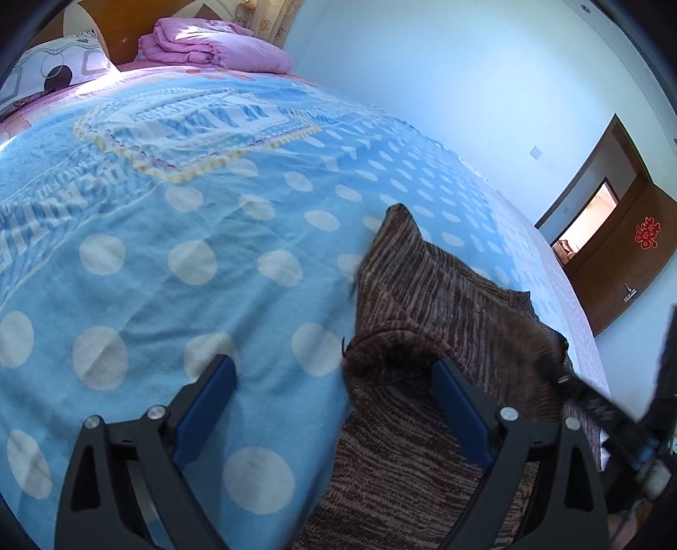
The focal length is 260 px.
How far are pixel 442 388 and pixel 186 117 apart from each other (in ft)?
1.134

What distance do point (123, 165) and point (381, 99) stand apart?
202.0 cm

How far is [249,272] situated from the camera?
5.44 inches

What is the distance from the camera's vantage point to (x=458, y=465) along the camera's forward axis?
0.102 metres

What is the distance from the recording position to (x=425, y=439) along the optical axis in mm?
109

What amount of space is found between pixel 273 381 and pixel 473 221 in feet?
1.295

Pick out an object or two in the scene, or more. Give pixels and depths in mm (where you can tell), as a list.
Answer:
- brown striped knit garment [427, 296]: 179 mm
- brown door [618, 254]
- patterned pillow [55, 72]
- blue polka-dot bedspread [191, 237]: 131 mm
- folded pink quilt [212, 45]

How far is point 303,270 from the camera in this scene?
156 millimetres

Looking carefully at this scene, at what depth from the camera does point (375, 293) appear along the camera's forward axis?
0.149 meters

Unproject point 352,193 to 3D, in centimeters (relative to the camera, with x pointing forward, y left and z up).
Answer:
(25.1, -2.2, 9.7)

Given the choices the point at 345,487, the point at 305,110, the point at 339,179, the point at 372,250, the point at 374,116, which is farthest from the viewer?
the point at 374,116

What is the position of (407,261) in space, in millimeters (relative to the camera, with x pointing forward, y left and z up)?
(192, -59, 21)

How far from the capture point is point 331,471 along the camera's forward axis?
3.52 inches

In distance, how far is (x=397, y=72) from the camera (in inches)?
54.08

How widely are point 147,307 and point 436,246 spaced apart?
239mm

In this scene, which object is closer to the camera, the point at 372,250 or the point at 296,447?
the point at 296,447

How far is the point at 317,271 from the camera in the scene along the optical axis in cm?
16.1

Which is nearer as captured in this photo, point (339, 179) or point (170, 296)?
point (170, 296)
